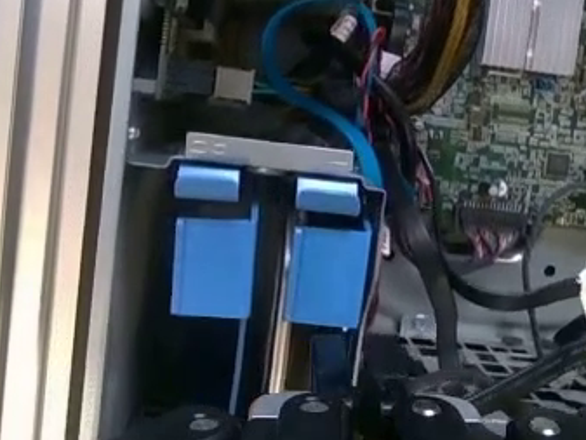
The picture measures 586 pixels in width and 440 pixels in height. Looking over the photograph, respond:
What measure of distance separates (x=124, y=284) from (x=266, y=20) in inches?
4.55

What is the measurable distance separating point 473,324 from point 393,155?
0.145m

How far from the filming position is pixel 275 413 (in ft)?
0.405

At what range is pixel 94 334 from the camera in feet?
0.572

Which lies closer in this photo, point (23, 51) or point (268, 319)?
point (268, 319)

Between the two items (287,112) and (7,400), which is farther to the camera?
(7,400)

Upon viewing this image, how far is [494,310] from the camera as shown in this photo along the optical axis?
34.0 centimetres

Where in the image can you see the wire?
(559, 338)

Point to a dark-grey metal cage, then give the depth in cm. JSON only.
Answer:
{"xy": [247, 148], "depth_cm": 18.0}

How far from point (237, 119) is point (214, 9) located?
0.037 metres

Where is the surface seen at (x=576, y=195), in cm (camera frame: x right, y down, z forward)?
(13.5, -1.2, 32.5)

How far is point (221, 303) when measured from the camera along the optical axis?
0.608ft

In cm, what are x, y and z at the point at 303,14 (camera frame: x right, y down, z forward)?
(0.4, -7.5, 24.5)

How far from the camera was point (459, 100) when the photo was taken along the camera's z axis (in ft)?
1.029

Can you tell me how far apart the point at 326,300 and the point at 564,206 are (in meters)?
0.186

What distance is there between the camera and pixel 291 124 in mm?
239

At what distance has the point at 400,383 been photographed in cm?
14.5

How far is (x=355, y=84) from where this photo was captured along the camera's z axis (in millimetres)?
230
